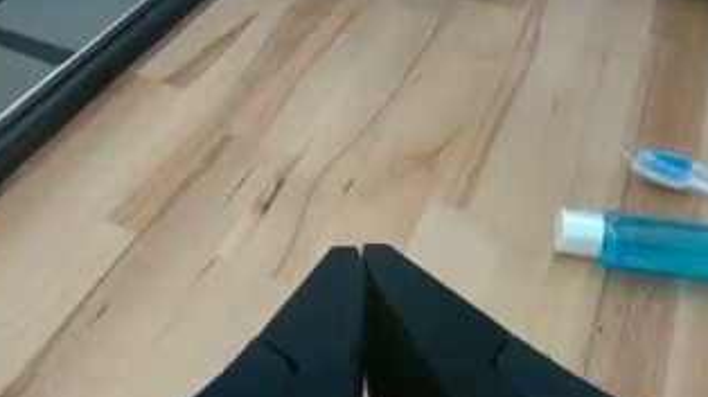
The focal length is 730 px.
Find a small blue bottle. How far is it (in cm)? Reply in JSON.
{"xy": [688, 249], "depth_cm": 35.3}
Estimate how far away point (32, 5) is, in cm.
215.7
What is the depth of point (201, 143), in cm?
44.3
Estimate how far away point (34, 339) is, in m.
0.342
